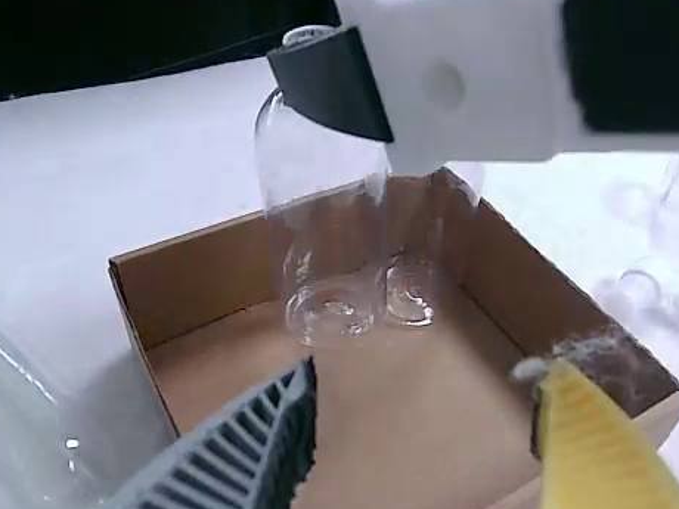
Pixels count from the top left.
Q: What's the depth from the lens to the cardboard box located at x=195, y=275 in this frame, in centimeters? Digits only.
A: 28.9
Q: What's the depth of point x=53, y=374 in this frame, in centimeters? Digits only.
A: 28.9
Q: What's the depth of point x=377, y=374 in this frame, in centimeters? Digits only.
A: 29.4
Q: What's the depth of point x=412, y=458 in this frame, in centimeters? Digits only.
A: 26.5
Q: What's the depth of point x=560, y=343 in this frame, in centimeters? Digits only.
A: 28.1
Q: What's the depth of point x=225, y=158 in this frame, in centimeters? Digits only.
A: 40.8
